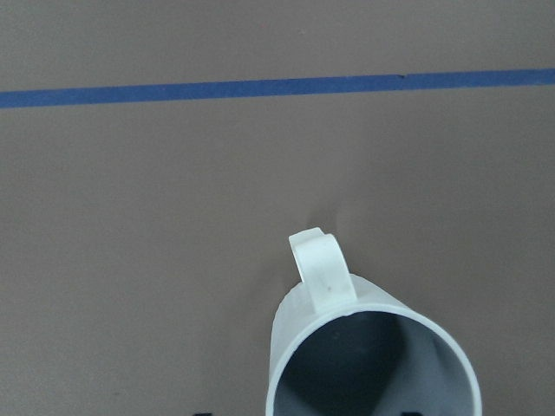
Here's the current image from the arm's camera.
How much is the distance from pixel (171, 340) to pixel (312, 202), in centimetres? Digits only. 12
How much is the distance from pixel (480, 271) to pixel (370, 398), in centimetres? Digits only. 10
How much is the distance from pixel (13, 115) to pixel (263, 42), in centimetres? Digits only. 16
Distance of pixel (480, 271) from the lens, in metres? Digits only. 0.25
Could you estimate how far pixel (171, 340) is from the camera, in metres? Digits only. 0.25
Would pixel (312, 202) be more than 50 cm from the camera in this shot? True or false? false
